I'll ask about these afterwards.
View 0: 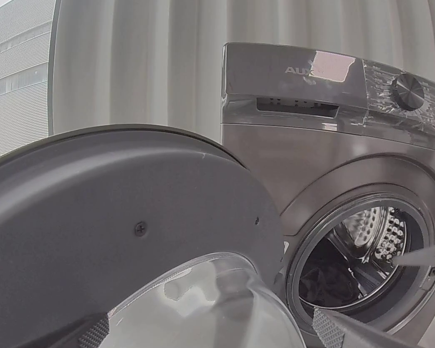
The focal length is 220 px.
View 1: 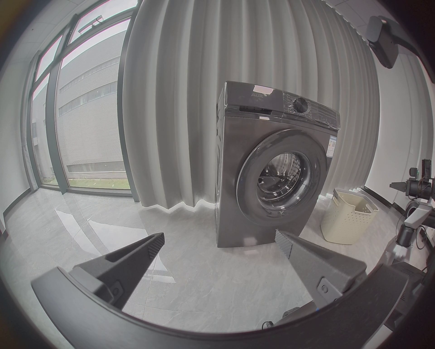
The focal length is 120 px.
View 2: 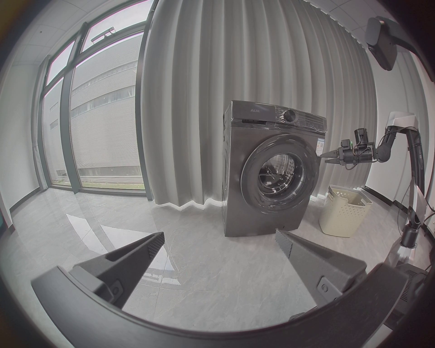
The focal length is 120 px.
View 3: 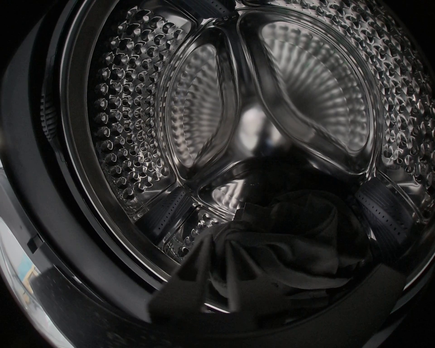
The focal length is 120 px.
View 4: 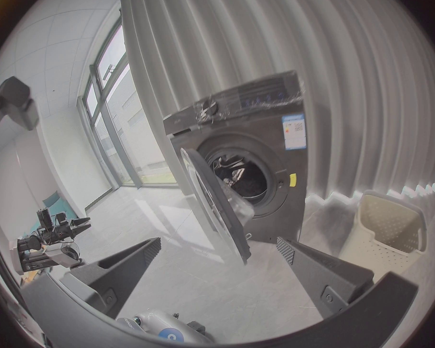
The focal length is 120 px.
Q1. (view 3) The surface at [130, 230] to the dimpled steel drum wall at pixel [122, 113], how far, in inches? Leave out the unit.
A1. 8.6

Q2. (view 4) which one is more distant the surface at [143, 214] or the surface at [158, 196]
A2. surface at [158, 196]

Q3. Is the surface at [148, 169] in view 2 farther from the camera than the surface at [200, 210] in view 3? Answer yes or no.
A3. yes

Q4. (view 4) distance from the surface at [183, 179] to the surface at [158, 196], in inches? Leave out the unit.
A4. 27.8

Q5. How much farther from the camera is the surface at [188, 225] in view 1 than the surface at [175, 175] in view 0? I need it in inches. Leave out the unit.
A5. 28.3

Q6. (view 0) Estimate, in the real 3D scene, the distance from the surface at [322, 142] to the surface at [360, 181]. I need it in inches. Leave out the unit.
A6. 3.7

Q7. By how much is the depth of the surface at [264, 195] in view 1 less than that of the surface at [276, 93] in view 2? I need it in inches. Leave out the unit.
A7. 8.8

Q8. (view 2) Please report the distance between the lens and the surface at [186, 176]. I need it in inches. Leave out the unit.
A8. 41.1

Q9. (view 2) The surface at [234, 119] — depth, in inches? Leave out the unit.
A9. 19.7

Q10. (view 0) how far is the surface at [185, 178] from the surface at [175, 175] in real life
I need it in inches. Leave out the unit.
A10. 0.3

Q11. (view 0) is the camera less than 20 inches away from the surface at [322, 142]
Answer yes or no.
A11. yes

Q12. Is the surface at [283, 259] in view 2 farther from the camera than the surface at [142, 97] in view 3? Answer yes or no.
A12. yes

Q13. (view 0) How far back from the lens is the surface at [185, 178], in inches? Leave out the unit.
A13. 4.8

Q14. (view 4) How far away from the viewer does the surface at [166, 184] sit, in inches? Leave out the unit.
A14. 78.3

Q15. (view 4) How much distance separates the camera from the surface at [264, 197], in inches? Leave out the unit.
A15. 20.5

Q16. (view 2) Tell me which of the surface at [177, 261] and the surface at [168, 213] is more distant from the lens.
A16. surface at [168, 213]

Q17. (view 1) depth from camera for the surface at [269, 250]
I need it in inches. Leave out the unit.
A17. 24.7

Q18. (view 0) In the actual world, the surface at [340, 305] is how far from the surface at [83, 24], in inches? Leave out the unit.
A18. 48.4

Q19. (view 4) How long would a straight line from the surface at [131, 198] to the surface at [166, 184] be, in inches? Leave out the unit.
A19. 32.0

